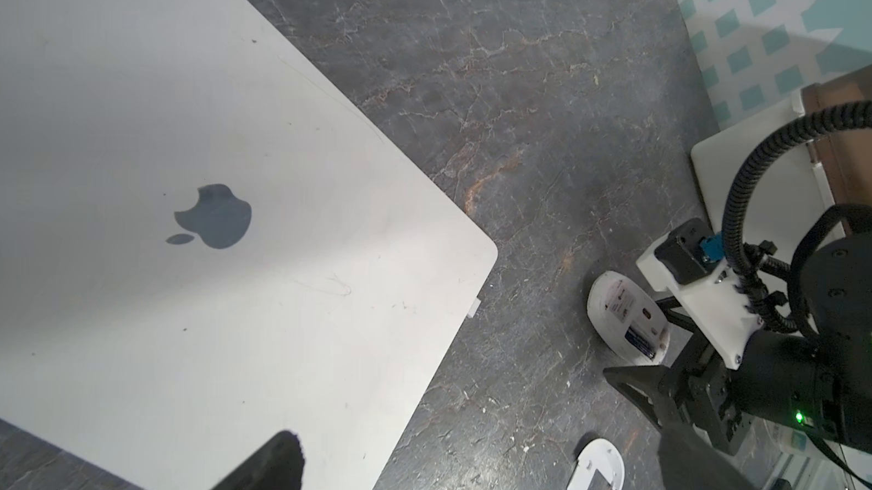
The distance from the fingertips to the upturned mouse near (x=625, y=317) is two hundred eighty-six millimetres.
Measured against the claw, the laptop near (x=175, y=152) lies left.
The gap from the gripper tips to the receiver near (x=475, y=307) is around one hundred eighty-eight millimetres.
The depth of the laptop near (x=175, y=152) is one hundred ninety-six millimetres.
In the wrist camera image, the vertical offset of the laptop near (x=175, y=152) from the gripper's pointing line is forty millimetres up.
